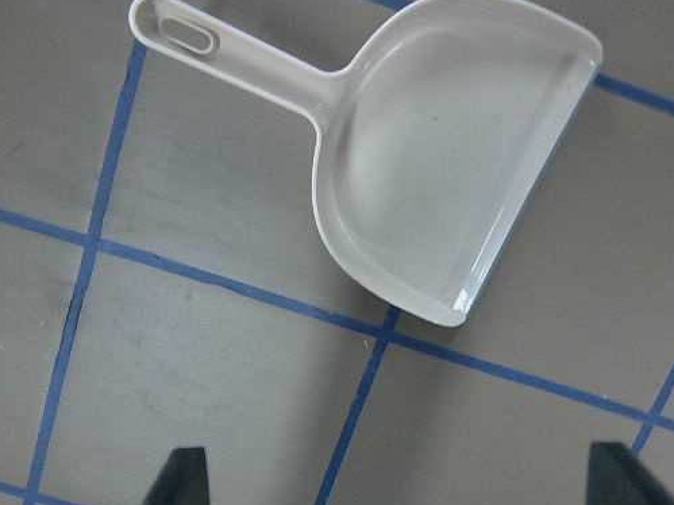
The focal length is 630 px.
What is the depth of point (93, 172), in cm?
47.2
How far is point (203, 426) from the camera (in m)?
0.528
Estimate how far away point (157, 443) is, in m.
0.532
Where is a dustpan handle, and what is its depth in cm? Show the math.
Pixel: (168, 26)
Opposite edges: (131, 7), (332, 104)
Span in pixels = sqrt((332 - 131)^2 + (104 - 7)^2) = 223 px
True span: about 13.7 cm
Distance from the camera = focal length * true span / span in pixels = 630 * 13.7 / 223 = 38.7 cm
